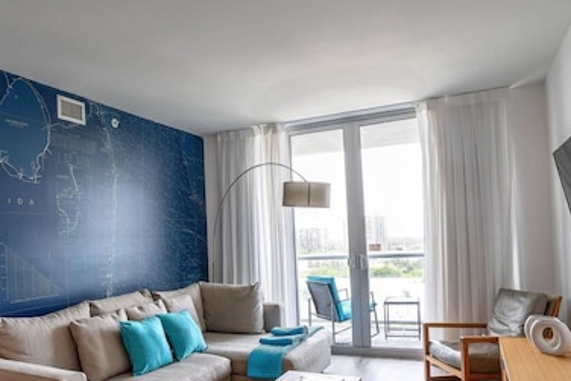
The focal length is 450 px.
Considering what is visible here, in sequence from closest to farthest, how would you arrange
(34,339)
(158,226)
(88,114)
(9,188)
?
1. (34,339)
2. (9,188)
3. (88,114)
4. (158,226)

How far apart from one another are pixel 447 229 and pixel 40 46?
3.73 meters

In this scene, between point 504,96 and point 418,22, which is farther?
point 504,96

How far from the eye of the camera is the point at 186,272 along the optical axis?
16.4 ft

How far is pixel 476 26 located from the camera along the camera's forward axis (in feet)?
10.1

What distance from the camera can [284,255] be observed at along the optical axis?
5070 mm

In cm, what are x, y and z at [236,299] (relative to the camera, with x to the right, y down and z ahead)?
(-50, 109, 432)

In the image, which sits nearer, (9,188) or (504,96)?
(9,188)

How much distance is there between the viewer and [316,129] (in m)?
5.19

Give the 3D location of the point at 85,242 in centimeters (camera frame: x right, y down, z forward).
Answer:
(-173, 45, 371)

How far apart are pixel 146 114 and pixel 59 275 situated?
73.6 inches

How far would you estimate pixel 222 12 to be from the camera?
2635 millimetres

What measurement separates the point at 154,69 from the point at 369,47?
5.17ft

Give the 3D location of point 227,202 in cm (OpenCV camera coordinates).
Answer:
(-72, 16, 533)

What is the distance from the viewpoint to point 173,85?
3.76 m

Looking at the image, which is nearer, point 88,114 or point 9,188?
point 9,188

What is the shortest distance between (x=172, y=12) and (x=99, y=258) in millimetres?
2271

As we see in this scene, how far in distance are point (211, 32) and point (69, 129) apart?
167cm

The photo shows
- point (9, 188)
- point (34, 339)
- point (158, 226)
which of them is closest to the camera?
point (34, 339)

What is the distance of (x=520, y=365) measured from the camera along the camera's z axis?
2.61 metres

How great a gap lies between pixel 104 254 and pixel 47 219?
649mm

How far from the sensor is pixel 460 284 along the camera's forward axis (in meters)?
4.32

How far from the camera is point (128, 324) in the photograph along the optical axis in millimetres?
3085
